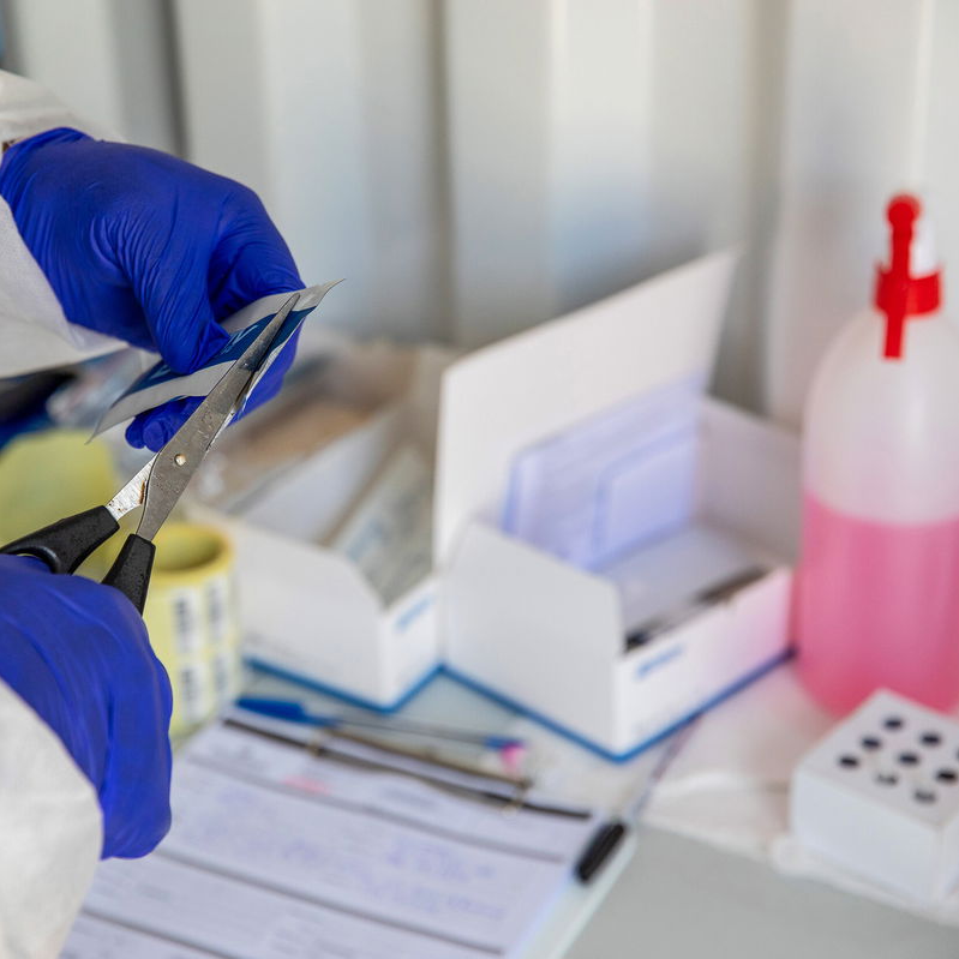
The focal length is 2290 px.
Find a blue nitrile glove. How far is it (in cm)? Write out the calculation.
Position in the image: (147, 251)
Endpoints: (19, 142), (282, 372)
Apparent size = sqrt((282 - 19)^2 + (372 - 142)^2) = 349 px
Real size ≈ 13.5 cm
Distance = focal length * real size / apparent size = 2290 * 13.5 / 349 = 88.6 cm
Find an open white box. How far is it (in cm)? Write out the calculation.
Position in the image: (577, 607)
Endpoints: (599, 750), (616, 297)
Apparent size = sqrt((616 - 599)^2 + (750 - 297)^2) = 453 px
Real size ≈ 21.4 cm
Distance = focal length * real size / apparent size = 2290 * 21.4 / 453 = 108.2 cm
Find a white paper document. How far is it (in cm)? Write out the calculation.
Position in the image: (328, 864)
Endpoints: (99, 873), (583, 847)
Apparent size = sqrt((583 - 99)^2 + (873 - 847)^2) = 485 px
Real size ≈ 21.0 cm
Distance = focal length * real size / apparent size = 2290 * 21.0 / 485 = 99.2 cm
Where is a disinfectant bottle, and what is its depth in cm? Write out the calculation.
Position in the image: (893, 495)
Endpoints: (883, 684), (910, 196)
Apparent size = sqrt((910 - 883)^2 + (684 - 196)^2) = 489 px
Real size ≈ 21.7 cm
Distance = focal length * real size / apparent size = 2290 * 21.7 / 489 = 101.6 cm
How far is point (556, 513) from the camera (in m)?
1.136
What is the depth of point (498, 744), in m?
1.059
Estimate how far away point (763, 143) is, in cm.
113.2
